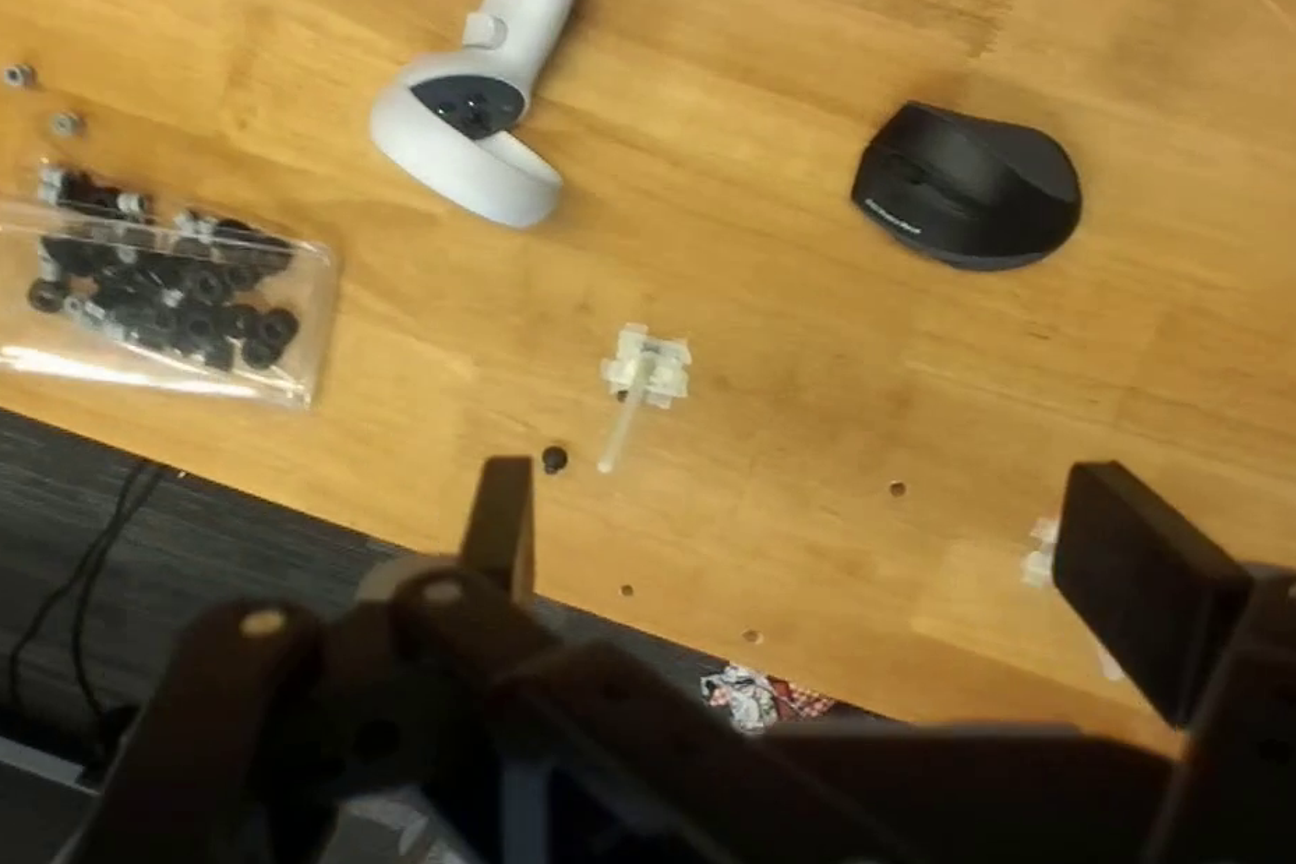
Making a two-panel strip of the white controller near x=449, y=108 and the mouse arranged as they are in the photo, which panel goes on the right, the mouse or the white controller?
the mouse
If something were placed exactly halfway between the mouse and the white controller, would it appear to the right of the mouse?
no
